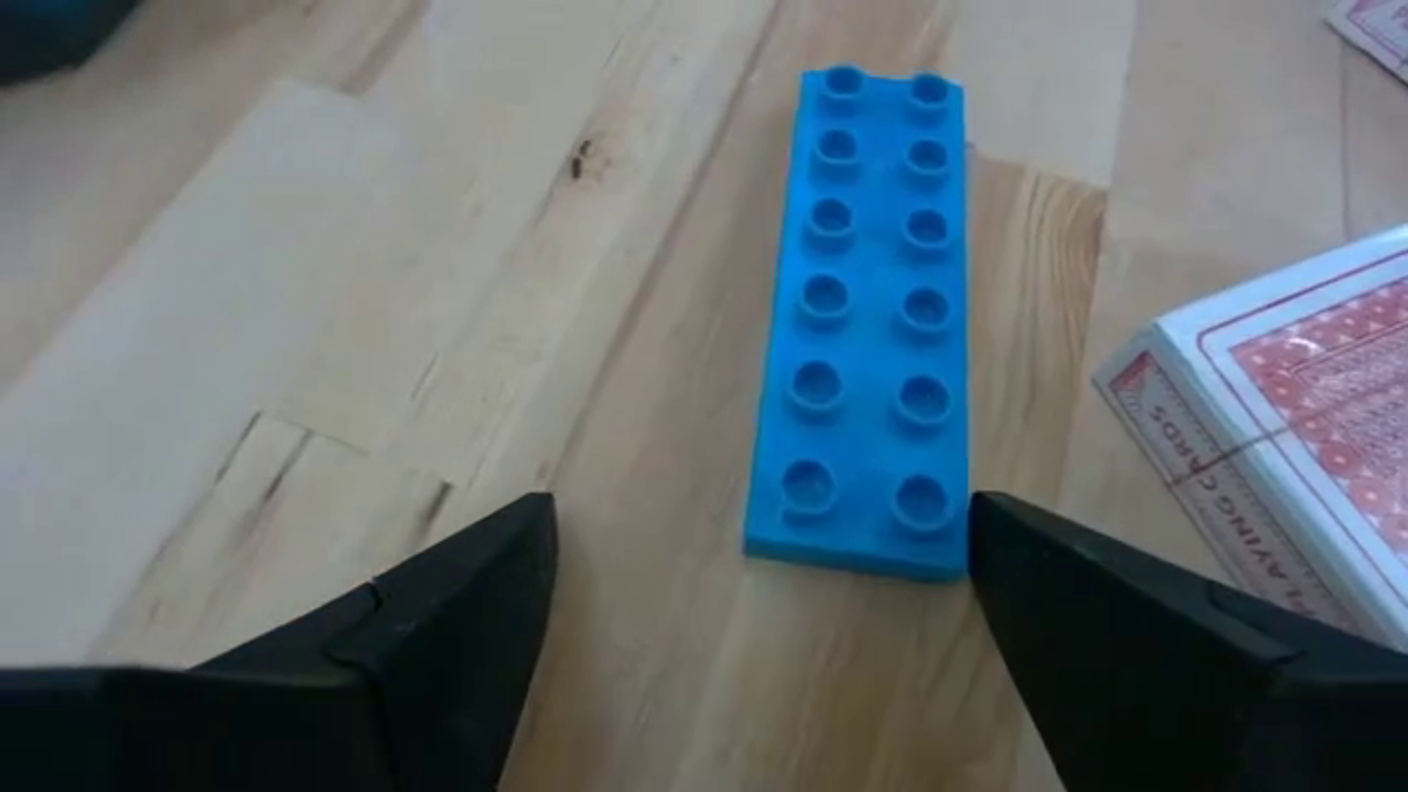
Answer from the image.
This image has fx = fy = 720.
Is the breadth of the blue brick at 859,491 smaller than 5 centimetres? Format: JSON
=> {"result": true}
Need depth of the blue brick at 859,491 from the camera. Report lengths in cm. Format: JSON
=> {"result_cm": 10.6}
